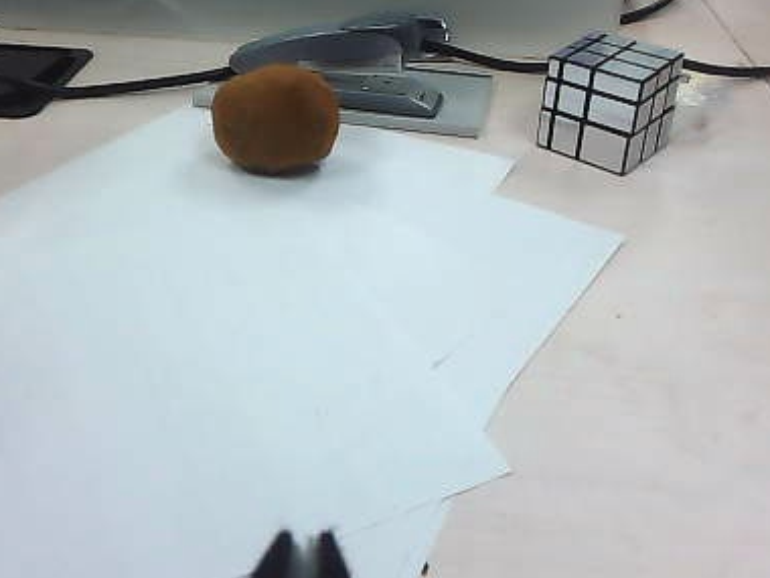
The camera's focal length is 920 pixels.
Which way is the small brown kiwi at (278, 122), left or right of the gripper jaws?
Left
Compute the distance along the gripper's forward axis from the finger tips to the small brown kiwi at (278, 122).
36.5 cm
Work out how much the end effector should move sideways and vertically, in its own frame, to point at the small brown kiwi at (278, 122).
Left: 5.6 cm and down: 14.2 cm
